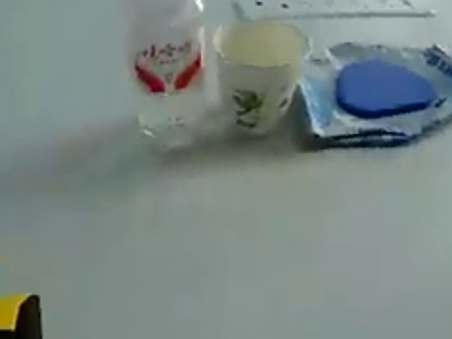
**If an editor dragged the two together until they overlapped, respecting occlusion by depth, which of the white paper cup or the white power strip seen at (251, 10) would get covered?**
the white power strip

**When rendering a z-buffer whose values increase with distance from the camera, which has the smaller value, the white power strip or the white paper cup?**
the white paper cup

